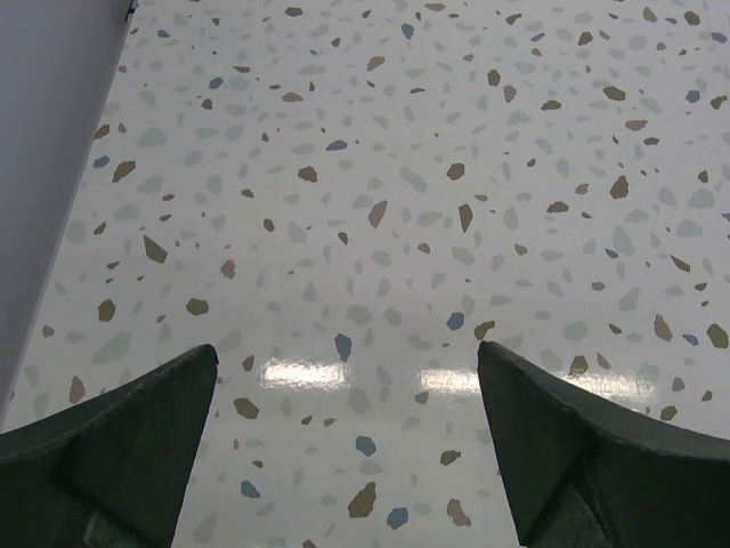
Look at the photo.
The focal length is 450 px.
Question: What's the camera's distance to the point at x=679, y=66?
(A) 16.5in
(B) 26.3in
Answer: A

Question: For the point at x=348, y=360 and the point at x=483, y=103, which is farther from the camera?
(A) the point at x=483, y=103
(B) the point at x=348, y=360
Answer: A

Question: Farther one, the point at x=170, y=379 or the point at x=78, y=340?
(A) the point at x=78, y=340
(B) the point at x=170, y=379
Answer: A

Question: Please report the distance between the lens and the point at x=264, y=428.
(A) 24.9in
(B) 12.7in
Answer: B

